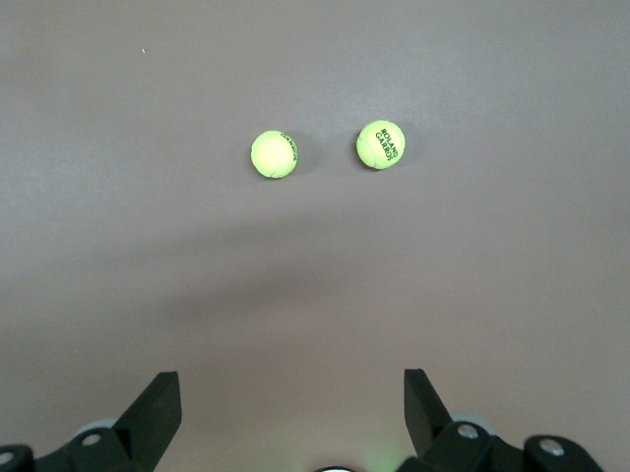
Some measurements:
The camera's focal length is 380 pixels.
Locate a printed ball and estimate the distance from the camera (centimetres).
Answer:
(382, 144), 52.9 cm
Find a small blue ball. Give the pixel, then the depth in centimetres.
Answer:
I'd need a view that shows the small blue ball, and this one doesn't.
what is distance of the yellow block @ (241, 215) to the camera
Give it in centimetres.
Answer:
I don't see the yellow block anywhere in the frame.
